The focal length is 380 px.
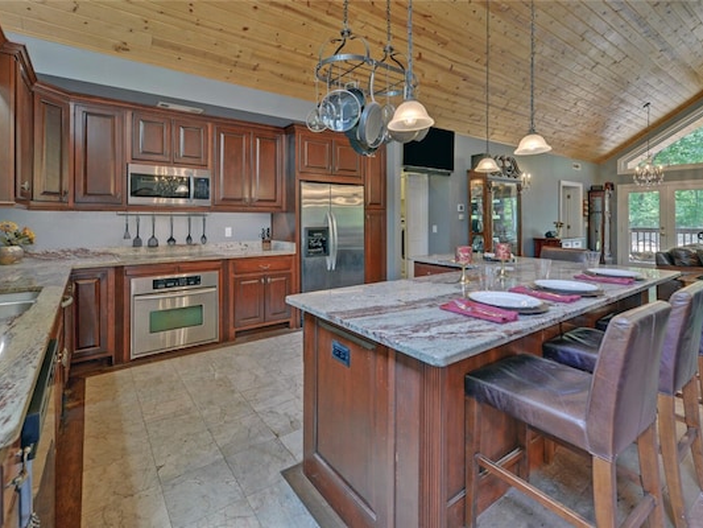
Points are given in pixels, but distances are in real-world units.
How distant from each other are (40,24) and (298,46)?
7.21 ft

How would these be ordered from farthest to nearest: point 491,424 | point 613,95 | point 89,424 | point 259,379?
1. point 613,95
2. point 259,379
3. point 89,424
4. point 491,424

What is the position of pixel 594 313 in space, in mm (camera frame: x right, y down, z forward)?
(1550, 318, 2499)

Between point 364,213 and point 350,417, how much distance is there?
11.8 ft

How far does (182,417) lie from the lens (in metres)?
2.40

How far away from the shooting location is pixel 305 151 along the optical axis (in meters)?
4.27

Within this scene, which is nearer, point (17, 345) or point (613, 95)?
point (17, 345)

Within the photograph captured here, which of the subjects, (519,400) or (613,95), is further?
(613,95)

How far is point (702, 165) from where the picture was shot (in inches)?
321

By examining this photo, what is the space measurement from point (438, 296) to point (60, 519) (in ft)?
6.32

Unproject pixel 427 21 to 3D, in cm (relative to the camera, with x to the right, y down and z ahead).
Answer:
(78, -249, 392)

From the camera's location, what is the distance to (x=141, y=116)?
11.2 feet

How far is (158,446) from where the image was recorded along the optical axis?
81.9 inches

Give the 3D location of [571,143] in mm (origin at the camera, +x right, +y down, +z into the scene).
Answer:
(4581, -2520, 8117)

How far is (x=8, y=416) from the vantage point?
2.28 feet

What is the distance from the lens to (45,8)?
2808 millimetres

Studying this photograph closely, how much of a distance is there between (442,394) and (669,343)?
98cm

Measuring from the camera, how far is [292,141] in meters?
4.26

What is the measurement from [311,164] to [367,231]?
1.20 metres

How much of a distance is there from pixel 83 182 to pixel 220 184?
1.21 metres

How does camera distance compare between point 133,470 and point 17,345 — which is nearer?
point 17,345

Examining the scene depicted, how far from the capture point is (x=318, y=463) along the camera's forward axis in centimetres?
172

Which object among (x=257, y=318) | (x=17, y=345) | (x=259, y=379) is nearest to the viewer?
(x=17, y=345)
